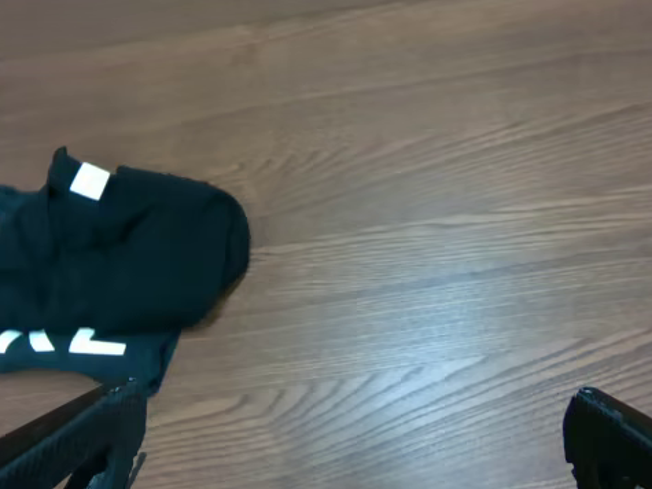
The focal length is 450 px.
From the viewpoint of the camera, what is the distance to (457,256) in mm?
495

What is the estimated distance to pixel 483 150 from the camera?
0.550 m

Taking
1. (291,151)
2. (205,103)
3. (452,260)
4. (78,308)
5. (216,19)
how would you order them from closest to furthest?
(78,308), (452,260), (291,151), (205,103), (216,19)

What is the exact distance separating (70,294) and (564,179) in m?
0.558

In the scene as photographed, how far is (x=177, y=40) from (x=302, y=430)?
0.579 metres

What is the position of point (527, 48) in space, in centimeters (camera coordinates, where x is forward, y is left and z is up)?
(61.2, -28.7, 27.8)

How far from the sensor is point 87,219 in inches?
17.98

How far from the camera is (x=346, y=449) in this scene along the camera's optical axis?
427mm

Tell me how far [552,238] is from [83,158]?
1.957ft

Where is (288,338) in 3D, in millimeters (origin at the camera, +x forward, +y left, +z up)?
(477, 38, -100)

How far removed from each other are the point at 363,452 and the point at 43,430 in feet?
1.313

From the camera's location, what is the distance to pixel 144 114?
626mm

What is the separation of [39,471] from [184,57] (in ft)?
2.267

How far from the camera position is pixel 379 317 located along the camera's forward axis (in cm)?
47.6

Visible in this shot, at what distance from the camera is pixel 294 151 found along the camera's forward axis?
22.70 inches

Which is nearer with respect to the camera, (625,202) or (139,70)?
(625,202)

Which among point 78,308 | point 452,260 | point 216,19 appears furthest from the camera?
point 216,19

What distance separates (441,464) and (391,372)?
96 millimetres

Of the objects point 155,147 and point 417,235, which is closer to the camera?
point 417,235

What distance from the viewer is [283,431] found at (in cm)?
44.0

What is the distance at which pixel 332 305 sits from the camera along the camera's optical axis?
1.598 ft

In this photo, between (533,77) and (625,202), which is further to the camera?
(533,77)

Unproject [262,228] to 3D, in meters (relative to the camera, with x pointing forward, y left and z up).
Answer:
(0.534, 0.073, 0.019)
